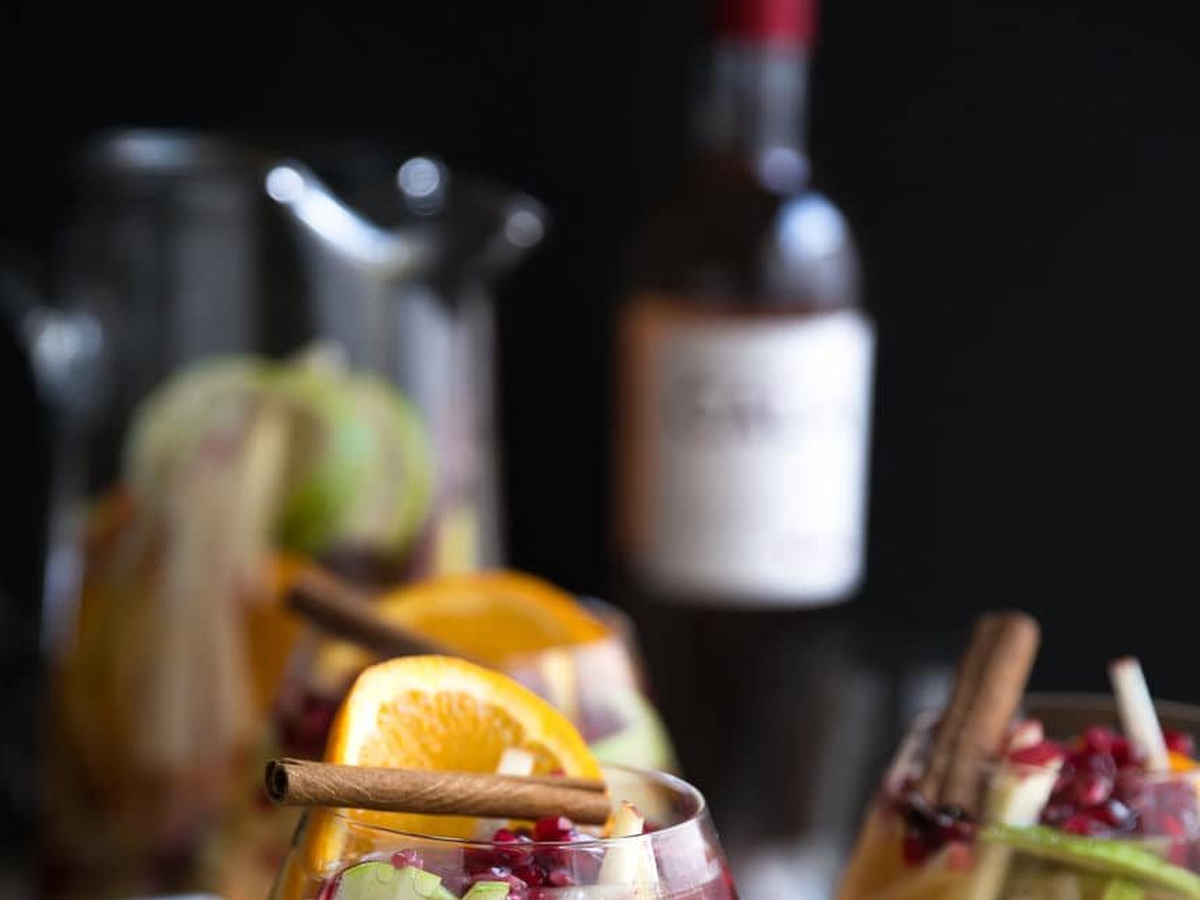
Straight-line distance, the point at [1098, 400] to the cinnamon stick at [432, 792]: 0.7 m.
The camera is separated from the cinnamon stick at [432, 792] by 0.7 m.
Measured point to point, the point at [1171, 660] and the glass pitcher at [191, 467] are 0.4 m apart.
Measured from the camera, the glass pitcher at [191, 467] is 1.1 m away.
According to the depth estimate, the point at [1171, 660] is 1.4 m from the camera.
